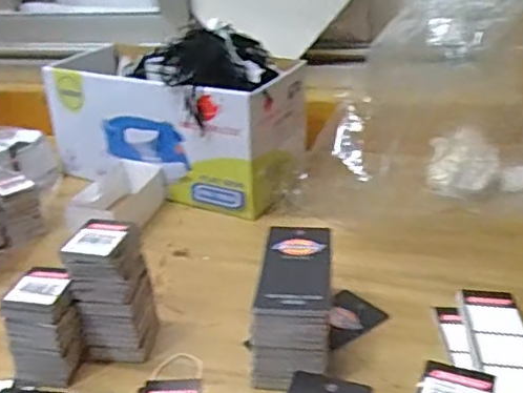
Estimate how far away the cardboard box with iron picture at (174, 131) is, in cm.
70.5
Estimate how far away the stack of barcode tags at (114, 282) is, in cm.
45.4
